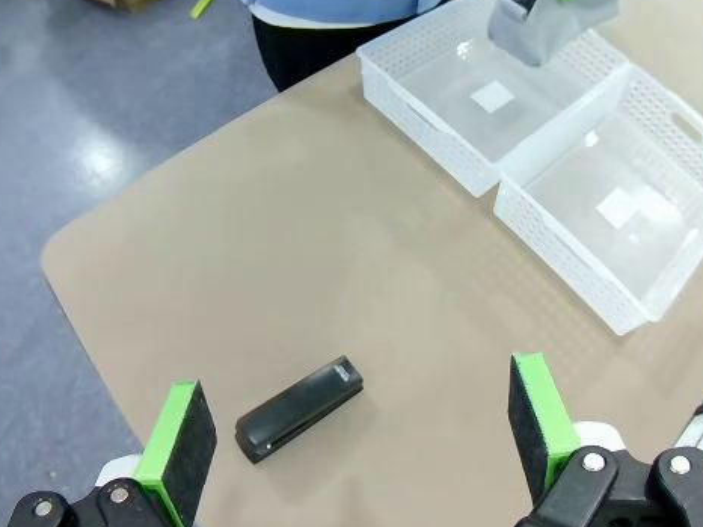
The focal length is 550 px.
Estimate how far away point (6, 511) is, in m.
1.165
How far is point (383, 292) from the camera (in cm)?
53.2
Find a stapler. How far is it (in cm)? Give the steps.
Location: (299, 411)
Edge pixels: (240, 446), (355, 369)
Size in the image = sqrt((355 - 240)**2 + (446 - 369)**2) = 138 px
Real size ~ 11.7 cm
Depth = focal length * real size / size in the image = 550 * 11.7 / 138 = 46.6 cm
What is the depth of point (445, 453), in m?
0.451
